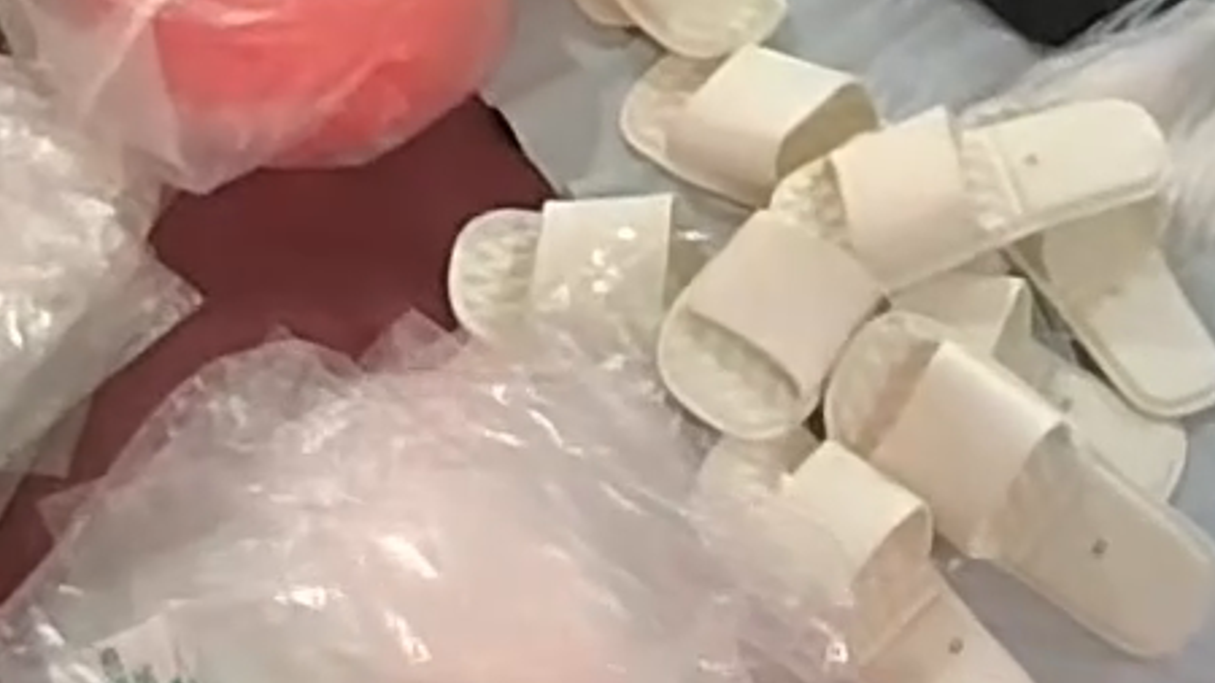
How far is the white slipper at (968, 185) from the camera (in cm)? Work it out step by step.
Edge pixels: (821, 230), (1148, 112)
Actual span across the line of sight ≈ 20.7 cm
Span in the image = sqrt((1148 - 821)^2 + (230 - 112)^2) = 348 px
Focal length ≈ 1530 px
Distance from the camera = focal length * actual span / span in the image = 1530 * 20.7 / 348 = 91.0 cm
